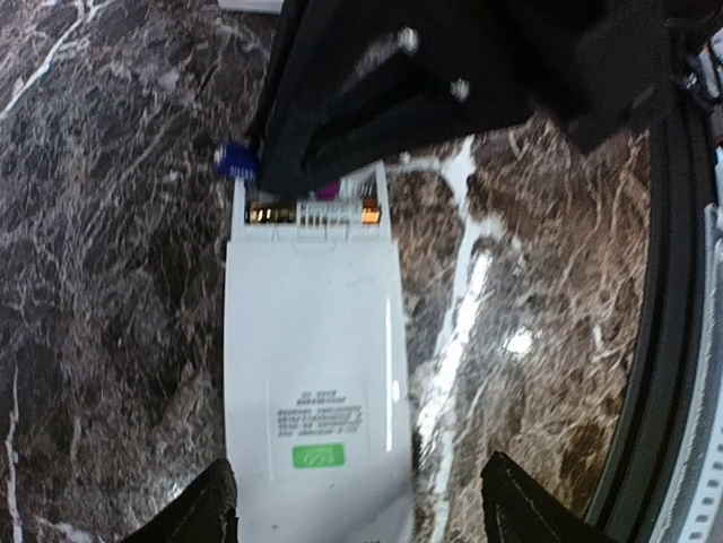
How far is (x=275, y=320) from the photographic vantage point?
118 mm

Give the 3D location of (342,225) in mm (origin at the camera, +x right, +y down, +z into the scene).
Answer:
(-3, -16, 129)

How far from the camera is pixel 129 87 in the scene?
142mm

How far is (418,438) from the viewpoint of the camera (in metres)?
0.13

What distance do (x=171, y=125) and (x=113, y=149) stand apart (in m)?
0.03

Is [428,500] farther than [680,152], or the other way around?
[680,152]

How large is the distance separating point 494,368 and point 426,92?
3.89 inches

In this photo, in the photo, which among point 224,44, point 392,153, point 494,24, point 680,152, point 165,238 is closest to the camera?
point 494,24

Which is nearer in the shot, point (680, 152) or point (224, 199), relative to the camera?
point (224, 199)

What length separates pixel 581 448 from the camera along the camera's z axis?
13.2 cm

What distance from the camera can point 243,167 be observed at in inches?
4.18

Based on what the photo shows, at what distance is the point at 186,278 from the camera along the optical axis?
0.419 ft

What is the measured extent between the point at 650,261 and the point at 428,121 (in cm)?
15.0

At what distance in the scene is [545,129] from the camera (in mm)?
165

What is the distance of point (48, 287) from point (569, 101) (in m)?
0.18

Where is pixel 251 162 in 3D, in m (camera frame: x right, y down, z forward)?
(-0.029, -0.032, 0.108)

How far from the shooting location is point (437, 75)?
0.07 meters
